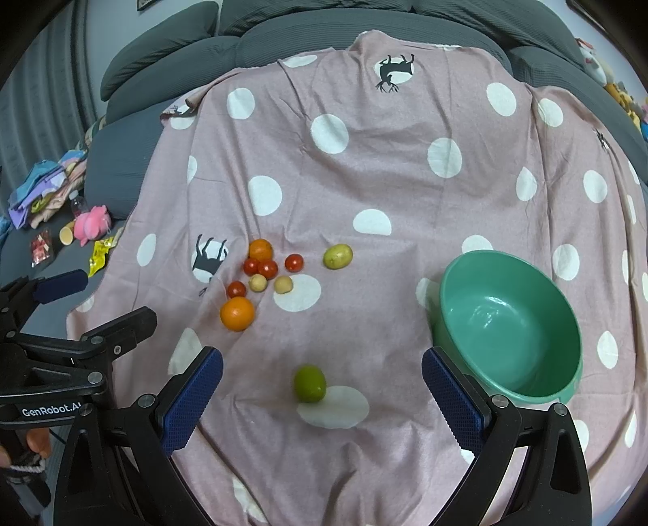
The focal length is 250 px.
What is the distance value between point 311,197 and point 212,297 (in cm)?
24.1

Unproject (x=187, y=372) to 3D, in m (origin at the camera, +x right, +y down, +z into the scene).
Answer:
(-0.053, 0.037, 0.082)

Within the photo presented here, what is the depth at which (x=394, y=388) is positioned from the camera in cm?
23.0

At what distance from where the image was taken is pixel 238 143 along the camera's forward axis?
39.3 centimetres

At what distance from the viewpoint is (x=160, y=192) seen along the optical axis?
0.433m

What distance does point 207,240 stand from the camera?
1.275 ft

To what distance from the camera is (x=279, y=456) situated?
0.613 feet

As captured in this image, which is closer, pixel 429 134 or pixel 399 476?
pixel 399 476

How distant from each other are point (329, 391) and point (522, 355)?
262mm

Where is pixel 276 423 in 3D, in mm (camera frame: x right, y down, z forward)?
(-43, 137, 202)

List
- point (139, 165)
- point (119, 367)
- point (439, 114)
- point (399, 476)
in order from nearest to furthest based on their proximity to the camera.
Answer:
point (399, 476) → point (119, 367) → point (439, 114) → point (139, 165)

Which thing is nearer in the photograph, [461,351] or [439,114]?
[461,351]

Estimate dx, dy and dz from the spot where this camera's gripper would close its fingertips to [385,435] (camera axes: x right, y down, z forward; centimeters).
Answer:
(5.4, 10.2, 5.3)

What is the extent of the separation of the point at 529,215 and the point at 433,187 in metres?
0.224

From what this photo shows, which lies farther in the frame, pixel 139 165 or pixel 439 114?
pixel 139 165

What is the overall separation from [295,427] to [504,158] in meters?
0.527

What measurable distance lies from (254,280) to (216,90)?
41.8 cm

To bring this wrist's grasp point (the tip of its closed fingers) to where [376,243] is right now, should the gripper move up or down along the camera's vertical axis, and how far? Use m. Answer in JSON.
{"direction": "up", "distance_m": 0.090}

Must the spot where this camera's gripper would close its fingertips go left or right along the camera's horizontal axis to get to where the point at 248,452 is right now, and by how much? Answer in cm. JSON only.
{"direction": "left", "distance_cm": 7.1}

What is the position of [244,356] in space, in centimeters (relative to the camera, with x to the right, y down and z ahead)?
(-9.3, 9.4, 27.7)

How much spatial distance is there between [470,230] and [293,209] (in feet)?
1.091

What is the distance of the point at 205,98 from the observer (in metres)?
0.383

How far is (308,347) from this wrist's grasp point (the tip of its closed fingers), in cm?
17.0

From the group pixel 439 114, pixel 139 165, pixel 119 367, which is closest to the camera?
pixel 119 367

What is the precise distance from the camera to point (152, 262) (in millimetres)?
398

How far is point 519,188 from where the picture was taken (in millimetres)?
359

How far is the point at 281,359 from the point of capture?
0.280 metres
